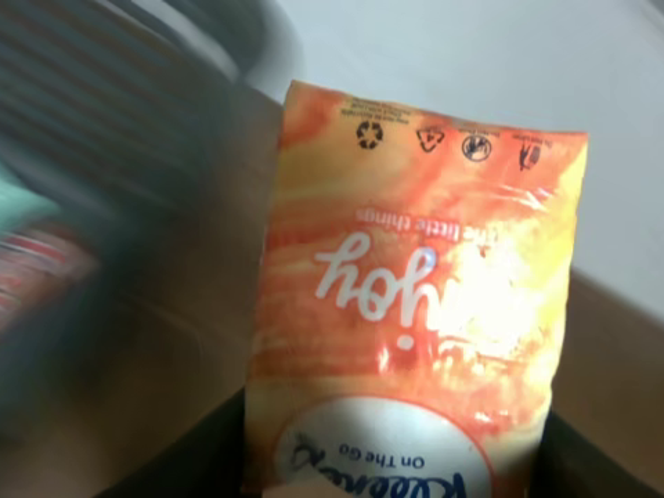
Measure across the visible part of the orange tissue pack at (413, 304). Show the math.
Actual size ≈ 5.1 cm
Edge pixels: (259, 284), (564, 325)
Size in pixels = √((564 - 259)² + (325 - 284)²) = 308 px
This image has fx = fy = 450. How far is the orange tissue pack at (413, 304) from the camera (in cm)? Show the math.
Depth = focal length · actual size / size in pixels = 450 · 5.1 / 308 = 7.5 cm
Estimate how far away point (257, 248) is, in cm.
50.8
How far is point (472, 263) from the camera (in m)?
0.071
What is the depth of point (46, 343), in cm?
33.9
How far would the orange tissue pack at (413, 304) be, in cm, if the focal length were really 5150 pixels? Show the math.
Depth = focal length · actual size / size in pixels = 5150 · 5.1 / 308 = 85.3 cm
